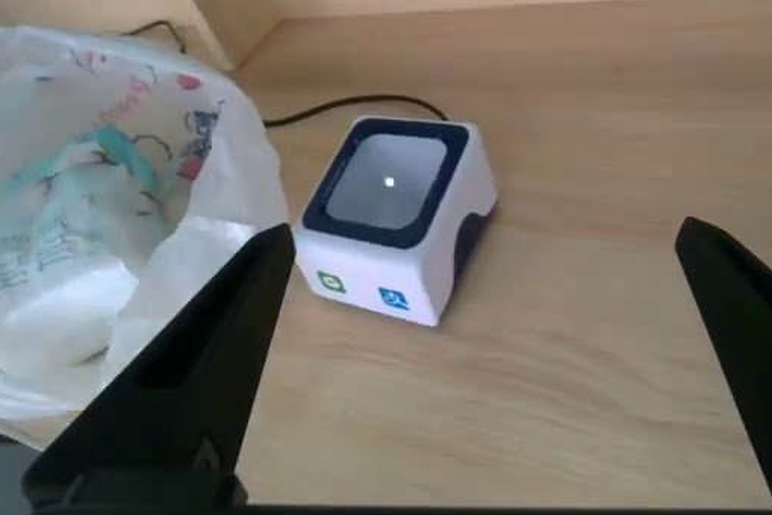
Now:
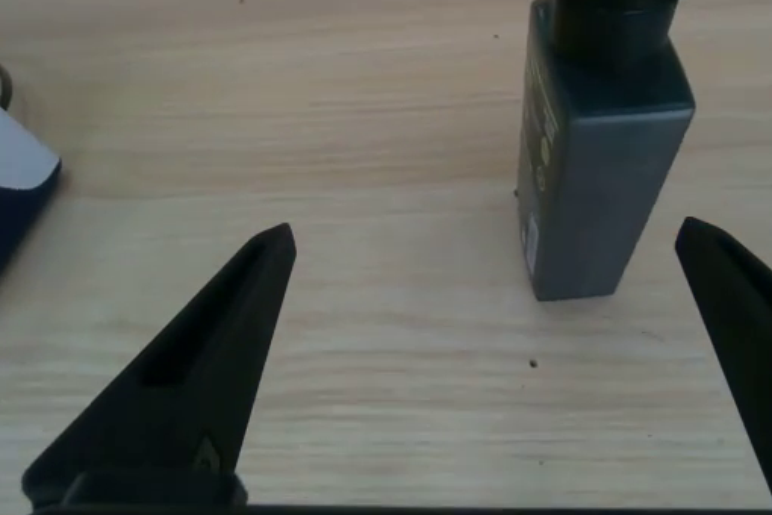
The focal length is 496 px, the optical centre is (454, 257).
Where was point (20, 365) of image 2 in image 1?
[487, 350]
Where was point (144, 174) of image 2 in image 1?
[557, 216]
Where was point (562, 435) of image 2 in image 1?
out of view
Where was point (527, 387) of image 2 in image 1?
out of view
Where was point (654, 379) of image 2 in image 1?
out of view
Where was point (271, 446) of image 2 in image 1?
[694, 471]
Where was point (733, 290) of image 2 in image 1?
on the gripper
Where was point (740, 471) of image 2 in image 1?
out of view
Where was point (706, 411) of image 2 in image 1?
out of view
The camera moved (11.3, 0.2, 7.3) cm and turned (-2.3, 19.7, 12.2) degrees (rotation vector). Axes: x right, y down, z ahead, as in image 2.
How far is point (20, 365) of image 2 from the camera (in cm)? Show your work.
In image 1: (487, 350)
Lens distortion: small
With the camera's turn undone = (487, 350) rotated by (2.3, -19.7, -12.2) degrees = (332, 341)
Disparity in x = 332 − 20 = 312 px
Pixels from centre = 332 − 454 = -122 px
Depth = (focal length × move right − pixels from centre × move ahead) / disparity = (496 × 11.3 − (-122) × 7.3) / 312 = (5604.8 − (-890.6)) / 312 = 6495.4 / 312 = 20.8 cm
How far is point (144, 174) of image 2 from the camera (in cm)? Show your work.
In image 1: (557, 216)
Lens distortion: small
With the camera's turn undone = (557, 216) rotated by (2.3, -19.7, -12.2) degrees = (373, 194)
Disparity in x = 373 − 144 = 229 px
Pixels from centre = 373 − 454 = -81 px
Depth = (focal length × move right − pixels from centre × move ahead) / disparity = (496 × 11.3 − (-81) × 7.3) / 229 = (5604.8 − (-591.3)) / 229 = 6196.1 / 229 = 27.1 cm
